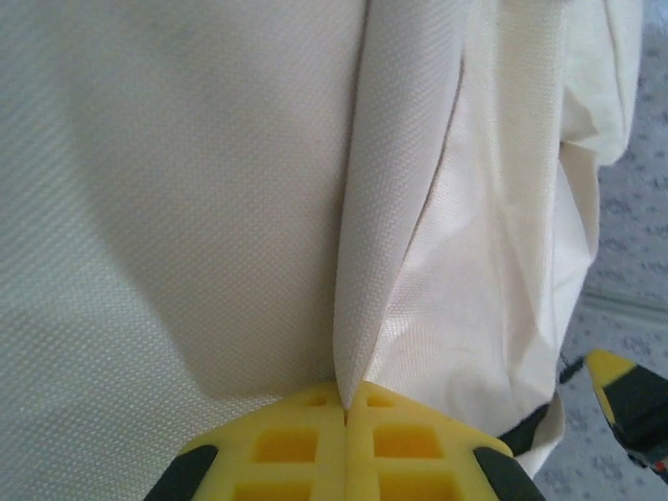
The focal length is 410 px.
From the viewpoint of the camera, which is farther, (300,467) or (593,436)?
(593,436)

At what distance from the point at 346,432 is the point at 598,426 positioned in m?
0.854

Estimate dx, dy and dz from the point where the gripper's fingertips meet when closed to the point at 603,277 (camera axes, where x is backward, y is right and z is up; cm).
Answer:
(-68.7, 50.8, -1.5)

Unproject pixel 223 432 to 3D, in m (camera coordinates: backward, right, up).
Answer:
(-0.067, -0.019, -0.030)

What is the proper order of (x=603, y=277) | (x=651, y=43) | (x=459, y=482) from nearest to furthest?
1. (x=459, y=482)
2. (x=651, y=43)
3. (x=603, y=277)

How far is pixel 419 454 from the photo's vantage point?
0.234 ft

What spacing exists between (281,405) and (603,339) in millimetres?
909

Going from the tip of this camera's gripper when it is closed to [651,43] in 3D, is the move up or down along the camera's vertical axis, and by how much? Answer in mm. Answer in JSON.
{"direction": "up", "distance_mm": 232}

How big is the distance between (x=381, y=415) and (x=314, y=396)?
0.050 feet

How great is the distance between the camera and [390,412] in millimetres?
74

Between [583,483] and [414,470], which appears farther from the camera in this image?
[583,483]

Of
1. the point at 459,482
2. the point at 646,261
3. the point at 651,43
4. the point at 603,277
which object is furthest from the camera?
the point at 603,277

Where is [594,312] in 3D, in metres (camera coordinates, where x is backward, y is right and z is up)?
(-0.831, 0.523, -0.126)

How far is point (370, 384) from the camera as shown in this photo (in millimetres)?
87

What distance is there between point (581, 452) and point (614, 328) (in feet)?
0.812

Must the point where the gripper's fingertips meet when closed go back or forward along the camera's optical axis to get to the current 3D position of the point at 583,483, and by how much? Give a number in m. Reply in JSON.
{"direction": "forward", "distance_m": 0.604}

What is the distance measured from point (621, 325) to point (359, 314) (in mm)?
910

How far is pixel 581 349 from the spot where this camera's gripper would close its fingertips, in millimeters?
879

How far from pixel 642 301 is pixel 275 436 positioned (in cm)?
93.4

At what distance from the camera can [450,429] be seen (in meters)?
0.068

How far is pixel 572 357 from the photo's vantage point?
2.655ft

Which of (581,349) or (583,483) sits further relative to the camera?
(581,349)

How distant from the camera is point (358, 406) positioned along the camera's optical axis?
0.076 meters

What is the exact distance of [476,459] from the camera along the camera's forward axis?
59 mm

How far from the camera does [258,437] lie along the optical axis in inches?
2.67

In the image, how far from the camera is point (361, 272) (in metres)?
0.085

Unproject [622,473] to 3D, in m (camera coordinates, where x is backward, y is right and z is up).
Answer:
(-0.680, 0.476, -0.373)
